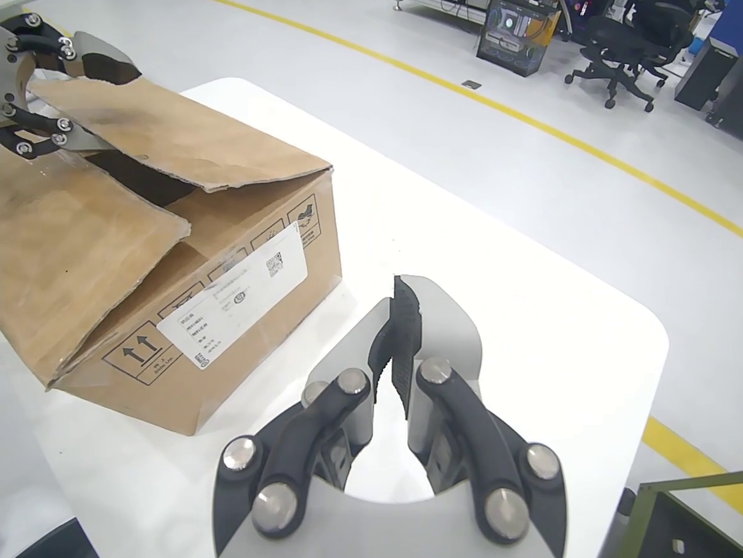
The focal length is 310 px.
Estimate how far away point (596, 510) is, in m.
0.28
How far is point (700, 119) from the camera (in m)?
2.19
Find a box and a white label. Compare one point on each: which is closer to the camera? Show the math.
Box: pixel (120, 258), depth ~ 19.0 cm
White label: pixel (217, 315), depth ~ 23.9 cm
Compare the depths: 19.0 < 23.9
Closer: box
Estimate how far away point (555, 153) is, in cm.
170.2
